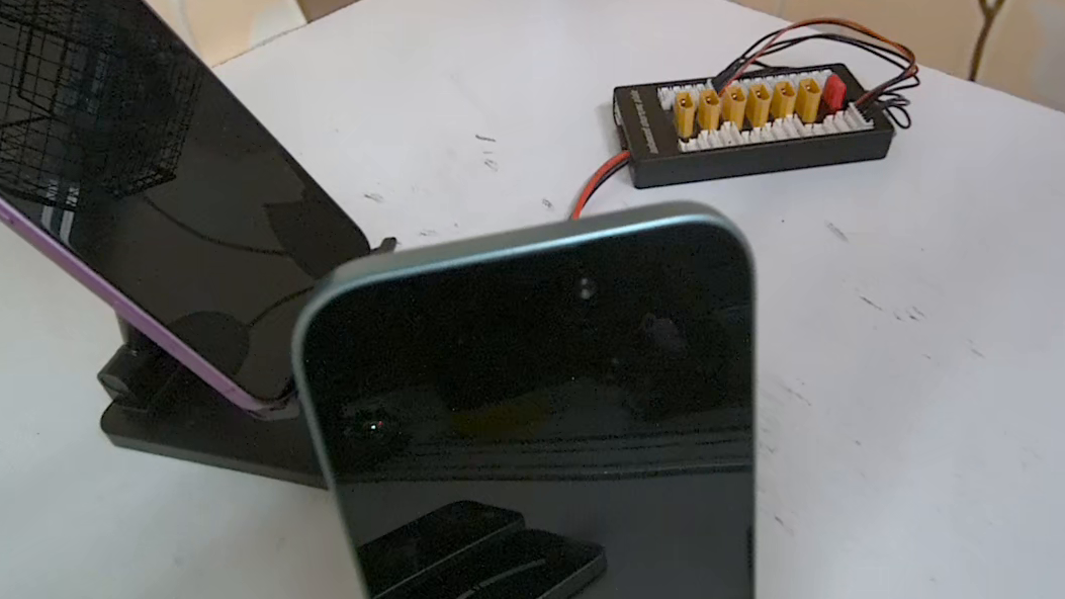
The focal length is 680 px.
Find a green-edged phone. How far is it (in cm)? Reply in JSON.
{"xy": [540, 502], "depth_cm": 11.5}
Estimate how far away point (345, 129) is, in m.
0.393
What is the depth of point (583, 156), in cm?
37.2
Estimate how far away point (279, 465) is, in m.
0.240
